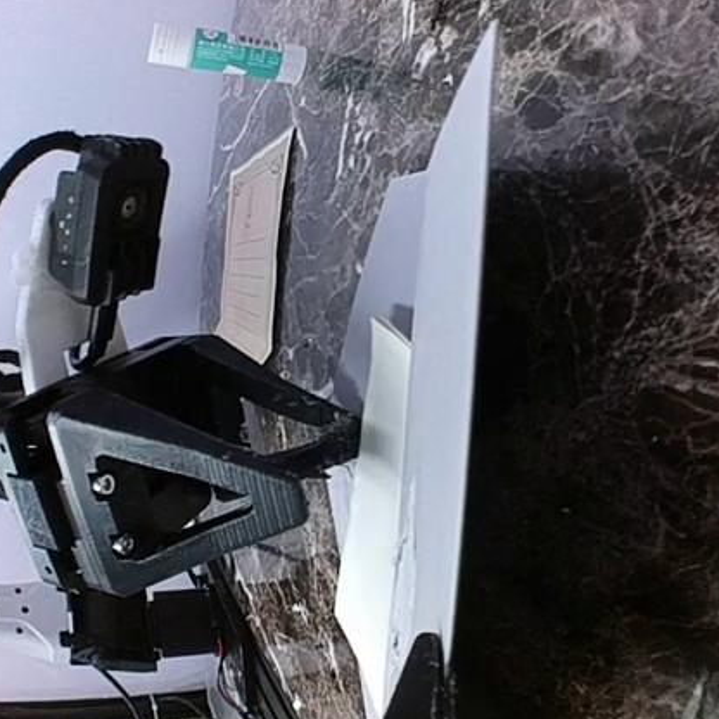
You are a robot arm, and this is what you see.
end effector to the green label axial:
0.257 m.
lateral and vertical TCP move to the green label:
Left: 0.122 m, then up: 0.114 m.
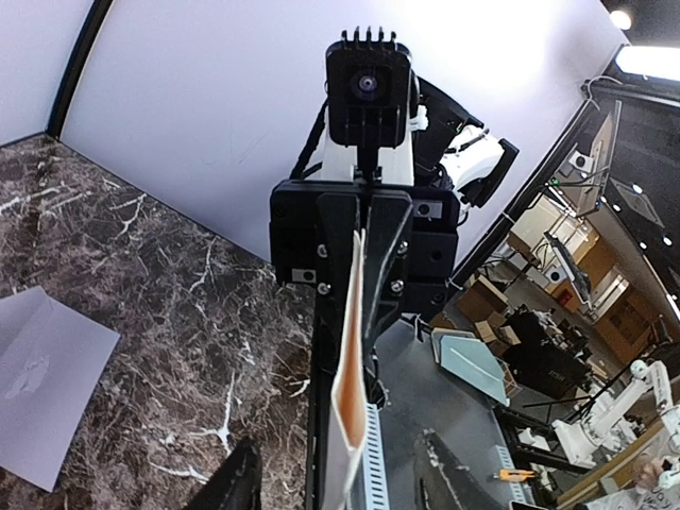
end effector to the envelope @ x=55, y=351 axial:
0.180 m.
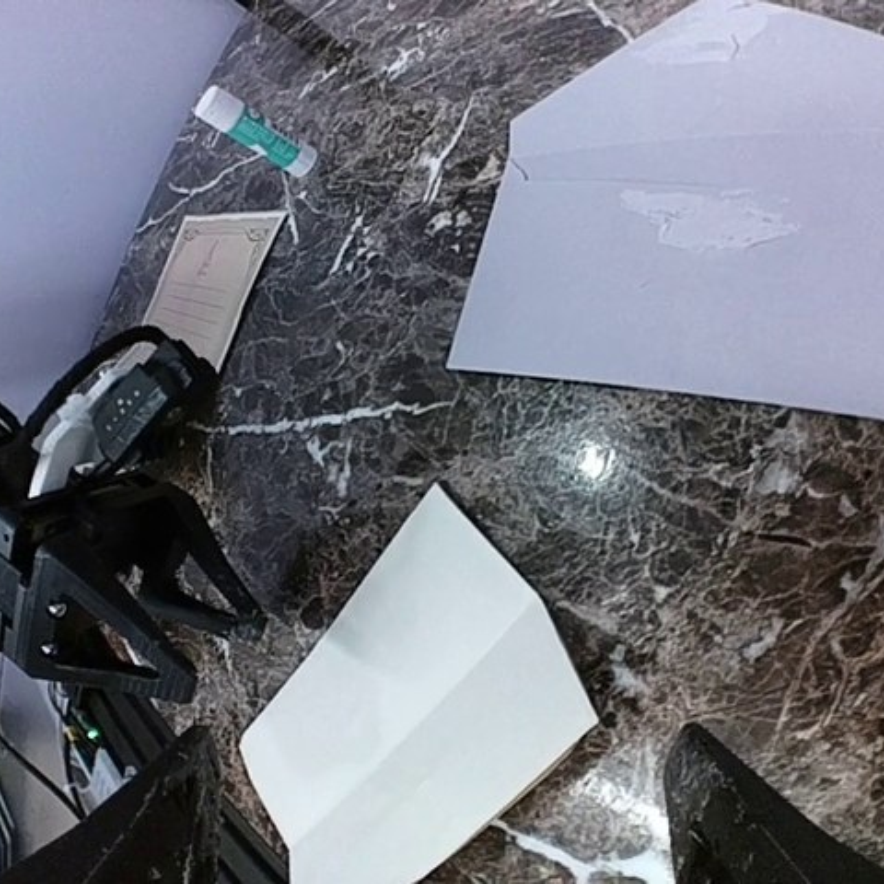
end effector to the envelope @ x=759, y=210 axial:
0.152 m.
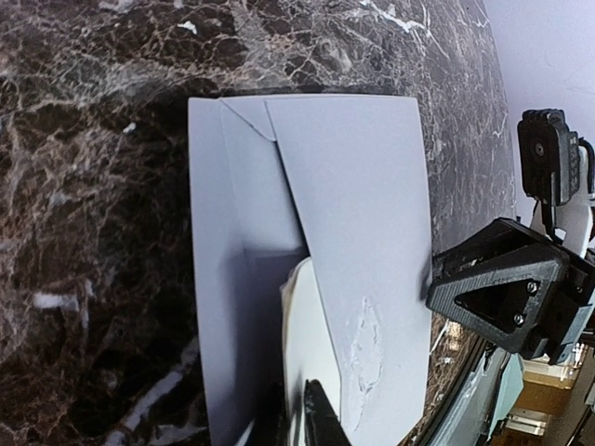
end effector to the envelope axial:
0.055 m.
